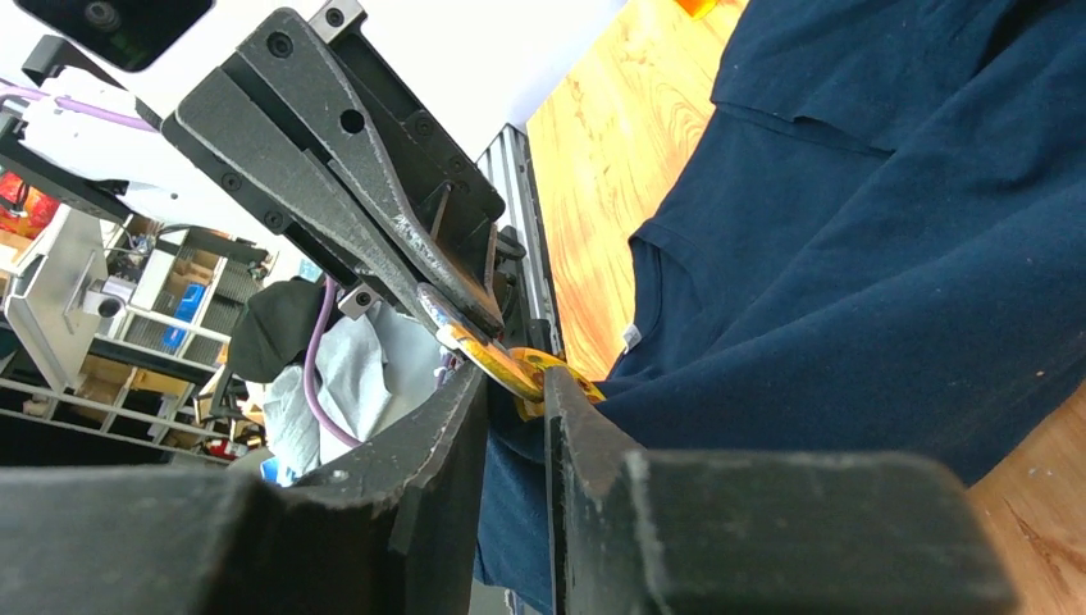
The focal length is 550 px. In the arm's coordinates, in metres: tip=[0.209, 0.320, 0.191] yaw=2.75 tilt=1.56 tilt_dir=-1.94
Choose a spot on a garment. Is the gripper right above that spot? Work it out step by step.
Garment: at (857, 246)
Spot straight below the gripper: (515, 370)
Error right in the image ~ 0.059 m
Error up in the image ~ 0.101 m
Image right, in the arm's axes = (cos(yaw), sin(yaw)) = (cos(2.75), sin(2.75)) = (-0.924, 0.382)
Image up, in the arm's axes = (-sin(yaw), cos(yaw)) = (-0.382, -0.924)
Move = error right * image right + error up * image up = 0.059 * (-0.924, 0.382) + 0.101 * (-0.382, -0.924) = (-0.093, -0.071) m
New position = tip + move = (0.209, 0.320) + (-0.093, -0.071) = (0.116, 0.249) m
Length of the move = sqrt((-0.093)**2 + (-0.071)**2) = 0.117 m
Lined up (within 0.02 m)? 0.117 >= 0.02, so no
